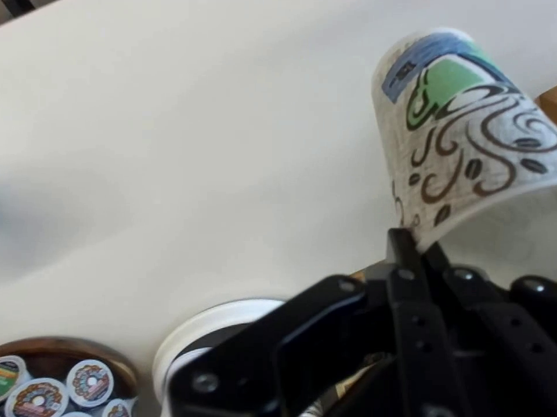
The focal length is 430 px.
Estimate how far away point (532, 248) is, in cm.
18.8
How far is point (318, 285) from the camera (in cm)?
12.0
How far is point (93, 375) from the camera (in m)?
0.467
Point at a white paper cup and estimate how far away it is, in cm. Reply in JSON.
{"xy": [504, 196], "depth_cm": 12.6}
